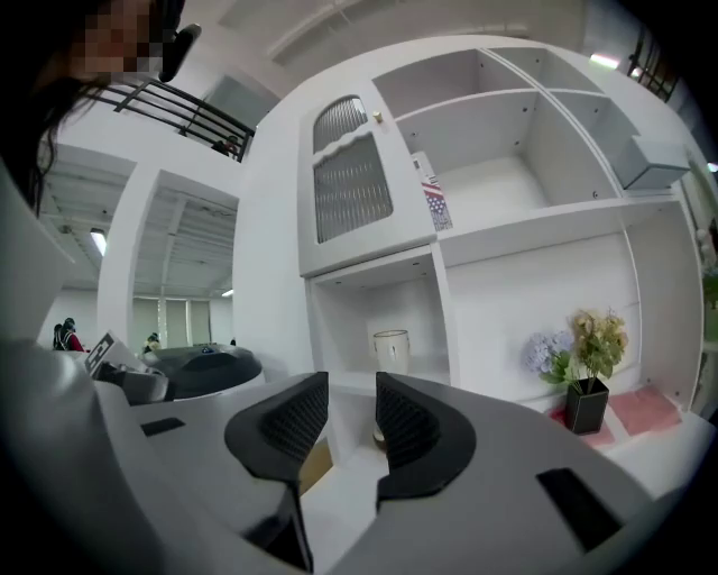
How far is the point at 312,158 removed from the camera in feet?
1.356

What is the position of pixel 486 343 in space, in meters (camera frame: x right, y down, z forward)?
(0.363, 0.158, 0.392)

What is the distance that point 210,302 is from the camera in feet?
16.037

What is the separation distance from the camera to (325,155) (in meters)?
0.387

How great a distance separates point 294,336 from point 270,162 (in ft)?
4.315

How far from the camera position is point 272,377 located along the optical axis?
0.851 metres

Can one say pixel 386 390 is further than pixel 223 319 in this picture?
No

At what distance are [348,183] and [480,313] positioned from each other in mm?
483

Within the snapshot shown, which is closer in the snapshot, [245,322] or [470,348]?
[470,348]

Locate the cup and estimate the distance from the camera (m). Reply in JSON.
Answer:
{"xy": [390, 350], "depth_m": 0.337}

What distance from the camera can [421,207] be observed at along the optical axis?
25.8cm

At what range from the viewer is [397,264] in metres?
0.315

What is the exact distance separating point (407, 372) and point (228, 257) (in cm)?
348.9

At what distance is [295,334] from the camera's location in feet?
2.485

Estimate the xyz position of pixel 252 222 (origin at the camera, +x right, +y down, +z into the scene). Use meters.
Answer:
(-0.764, -0.472, 1.094)

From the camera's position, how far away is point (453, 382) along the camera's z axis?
0.747 feet

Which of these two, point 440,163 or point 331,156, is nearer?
point 331,156

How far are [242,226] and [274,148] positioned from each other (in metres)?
0.702
